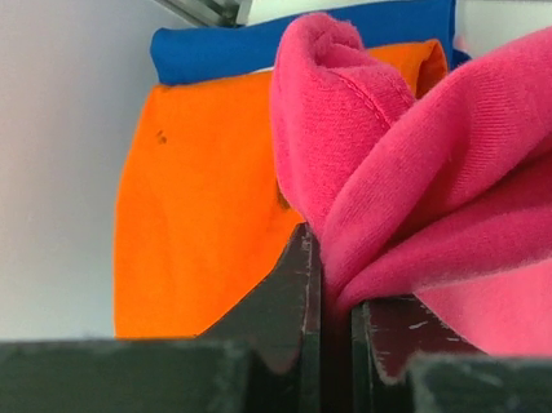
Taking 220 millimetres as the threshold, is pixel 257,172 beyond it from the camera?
Yep

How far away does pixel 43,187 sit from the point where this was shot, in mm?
427 millimetres

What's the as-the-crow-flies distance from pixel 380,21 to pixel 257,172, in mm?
126 millimetres

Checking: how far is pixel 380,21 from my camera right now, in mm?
351 millimetres

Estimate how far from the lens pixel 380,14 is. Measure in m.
0.353 metres

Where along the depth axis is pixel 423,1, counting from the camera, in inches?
13.4 inches

